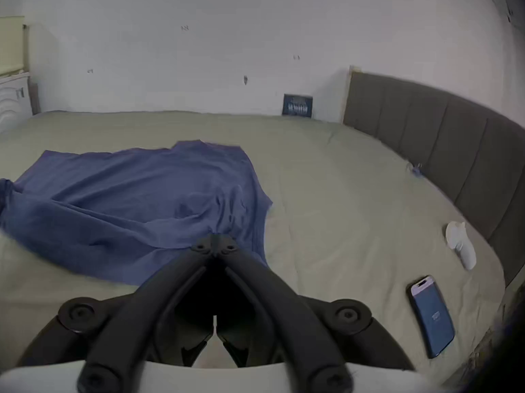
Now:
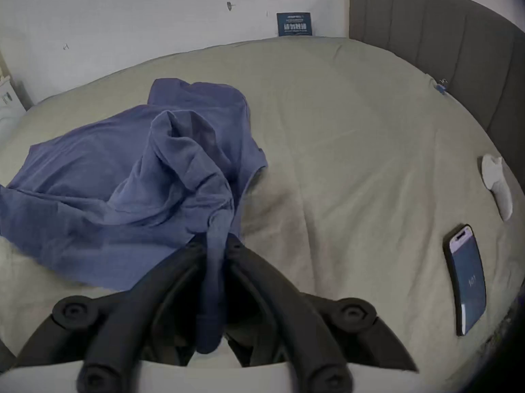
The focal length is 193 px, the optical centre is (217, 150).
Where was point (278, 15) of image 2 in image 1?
[285, 96]
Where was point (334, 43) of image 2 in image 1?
[329, 129]
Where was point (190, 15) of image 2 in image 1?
[210, 79]
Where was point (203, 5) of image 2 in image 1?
[223, 73]
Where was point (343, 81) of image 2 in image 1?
[332, 164]
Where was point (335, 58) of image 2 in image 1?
[328, 143]
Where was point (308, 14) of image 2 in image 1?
[311, 98]
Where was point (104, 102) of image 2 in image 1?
[121, 138]
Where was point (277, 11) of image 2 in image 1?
[285, 92]
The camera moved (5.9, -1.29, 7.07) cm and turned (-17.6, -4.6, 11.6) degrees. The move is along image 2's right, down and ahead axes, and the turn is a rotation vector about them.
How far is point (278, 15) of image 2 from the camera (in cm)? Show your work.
Same point in image 1: (285, 96)
Lens distortion: too large to triangulate
Depth ≈ 76.0 cm
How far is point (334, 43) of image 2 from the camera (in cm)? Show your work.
Same point in image 1: (329, 129)
Lens distortion: too large to triangulate
Depth ≈ 59.6 cm
